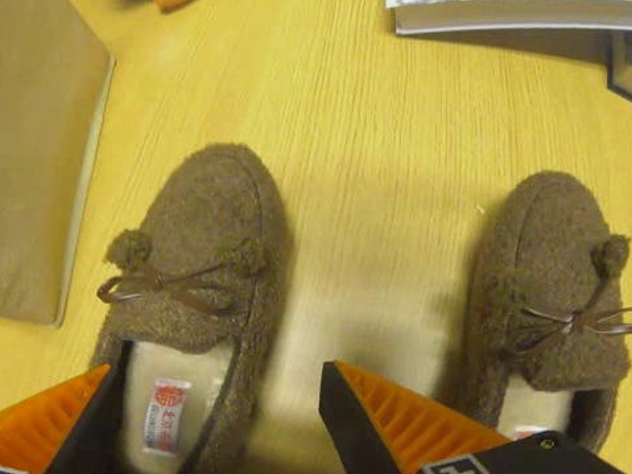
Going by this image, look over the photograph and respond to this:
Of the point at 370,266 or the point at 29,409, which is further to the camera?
the point at 370,266

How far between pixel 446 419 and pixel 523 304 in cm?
9.3

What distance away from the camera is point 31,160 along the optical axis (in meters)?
0.216

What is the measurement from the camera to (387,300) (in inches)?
9.84

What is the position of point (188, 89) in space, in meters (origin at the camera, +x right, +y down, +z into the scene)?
(-0.097, -0.133, 0.309)

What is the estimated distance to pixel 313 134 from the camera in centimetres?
28.7

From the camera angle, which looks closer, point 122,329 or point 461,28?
point 122,329

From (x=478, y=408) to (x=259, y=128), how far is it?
241mm

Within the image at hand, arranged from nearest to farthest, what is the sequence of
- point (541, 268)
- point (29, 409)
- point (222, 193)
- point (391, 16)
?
point (29, 409) < point (541, 268) < point (222, 193) < point (391, 16)

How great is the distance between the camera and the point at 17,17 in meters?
0.185

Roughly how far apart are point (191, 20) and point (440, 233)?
11.68 inches

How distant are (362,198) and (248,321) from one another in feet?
0.392

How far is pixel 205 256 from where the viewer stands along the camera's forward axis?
0.679 feet

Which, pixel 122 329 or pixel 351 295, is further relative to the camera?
pixel 351 295

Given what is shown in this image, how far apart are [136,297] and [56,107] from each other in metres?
0.165

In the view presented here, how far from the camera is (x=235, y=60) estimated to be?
12.36 inches

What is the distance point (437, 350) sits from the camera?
0.239 m

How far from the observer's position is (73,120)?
0.261 meters

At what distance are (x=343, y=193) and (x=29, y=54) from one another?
0.227 meters

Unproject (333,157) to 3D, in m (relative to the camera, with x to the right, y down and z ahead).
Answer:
(0.012, -0.059, 0.280)

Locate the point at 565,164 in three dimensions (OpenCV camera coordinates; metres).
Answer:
(0.178, -0.052, 0.265)

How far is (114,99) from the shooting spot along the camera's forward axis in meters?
0.312

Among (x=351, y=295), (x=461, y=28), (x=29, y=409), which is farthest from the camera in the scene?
(x=461, y=28)
